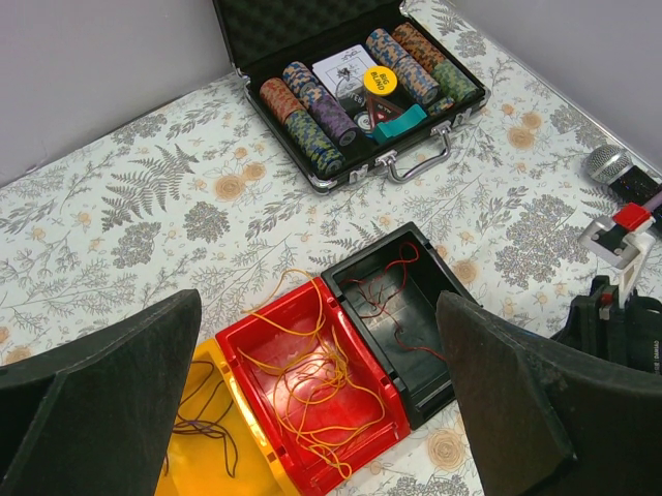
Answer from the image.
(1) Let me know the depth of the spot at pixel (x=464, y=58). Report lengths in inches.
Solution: Approximately 25.8in.
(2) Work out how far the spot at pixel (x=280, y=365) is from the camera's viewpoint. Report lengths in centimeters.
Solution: The spot at pixel (x=280, y=365) sits about 45.6cm away.
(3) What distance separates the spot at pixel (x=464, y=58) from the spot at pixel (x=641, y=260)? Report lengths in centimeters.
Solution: Close to 46.9cm.
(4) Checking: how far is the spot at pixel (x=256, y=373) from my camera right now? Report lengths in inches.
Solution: I'd estimate 17.8in.
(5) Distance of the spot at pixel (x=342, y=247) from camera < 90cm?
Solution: Yes
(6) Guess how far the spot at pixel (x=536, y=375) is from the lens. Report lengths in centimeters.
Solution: I'd estimate 8.3cm.
